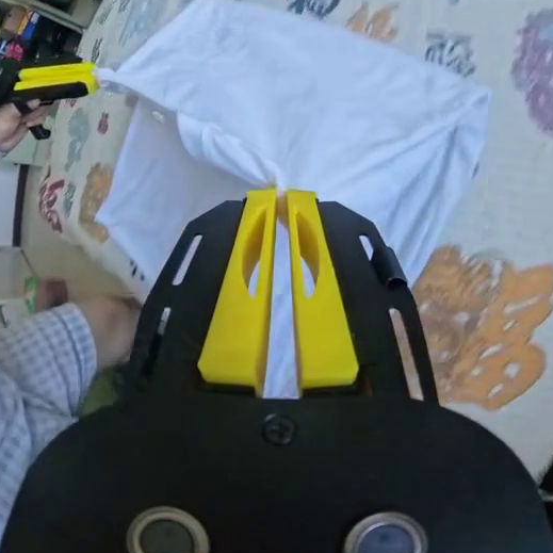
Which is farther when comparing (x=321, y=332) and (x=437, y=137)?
(x=437, y=137)

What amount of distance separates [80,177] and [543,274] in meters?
0.872

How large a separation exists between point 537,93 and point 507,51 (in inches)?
2.18

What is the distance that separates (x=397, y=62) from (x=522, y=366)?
0.354 meters

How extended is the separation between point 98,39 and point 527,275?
3.406ft

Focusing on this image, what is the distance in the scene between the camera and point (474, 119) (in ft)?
0.741

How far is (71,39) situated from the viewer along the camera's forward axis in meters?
1.434

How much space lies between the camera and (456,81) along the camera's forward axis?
22.5cm

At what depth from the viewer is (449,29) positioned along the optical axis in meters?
0.212

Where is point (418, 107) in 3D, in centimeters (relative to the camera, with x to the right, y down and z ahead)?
(14.6, -16.5, 24.7)

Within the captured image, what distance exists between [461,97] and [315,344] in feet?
0.989

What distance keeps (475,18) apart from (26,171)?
3.321 m

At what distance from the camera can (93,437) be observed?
50 mm

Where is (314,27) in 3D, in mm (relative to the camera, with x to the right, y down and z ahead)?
(47, -305, 281)

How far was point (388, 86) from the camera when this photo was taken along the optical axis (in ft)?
0.847

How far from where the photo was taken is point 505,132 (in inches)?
8.41

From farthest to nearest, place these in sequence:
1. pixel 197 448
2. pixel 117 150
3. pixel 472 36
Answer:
pixel 117 150 → pixel 472 36 → pixel 197 448

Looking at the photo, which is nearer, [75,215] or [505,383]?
[505,383]

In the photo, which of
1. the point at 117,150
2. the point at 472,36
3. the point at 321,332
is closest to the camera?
the point at 321,332

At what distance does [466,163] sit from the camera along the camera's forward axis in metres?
0.240

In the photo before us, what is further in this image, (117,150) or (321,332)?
(117,150)

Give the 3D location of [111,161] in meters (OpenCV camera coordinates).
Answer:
(-0.353, -0.224, 0.541)

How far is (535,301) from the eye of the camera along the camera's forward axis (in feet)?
0.751
